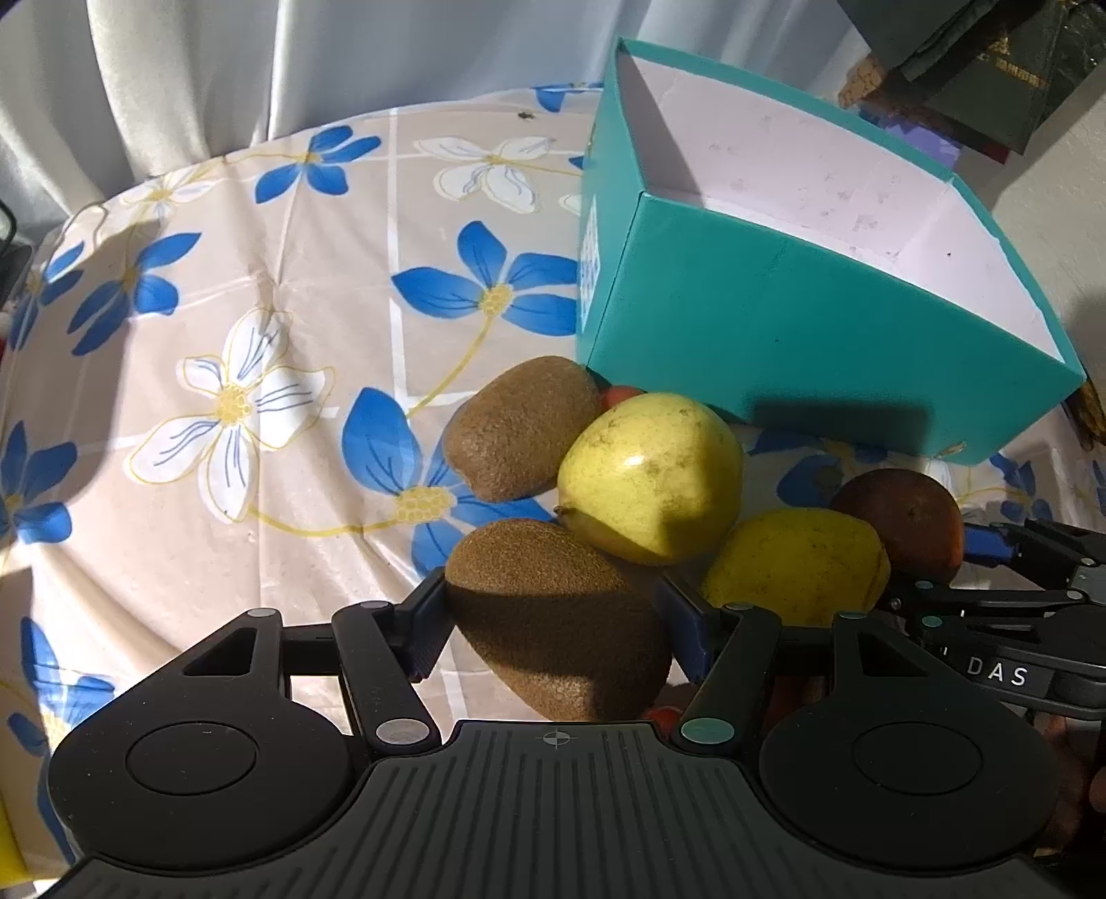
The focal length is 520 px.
Input: will need to grip the brown kiwi @ (551, 616), how wide is it
Answer in centimeters.
Output: 4.2 cm
Input: Let me know the depth of the brown kiwi @ (551, 616). Answer in centimeters.
Output: 12.4 cm
Input: What distance is the teal box from the camera at? Answer in centimeters.
Output: 15.4 cm
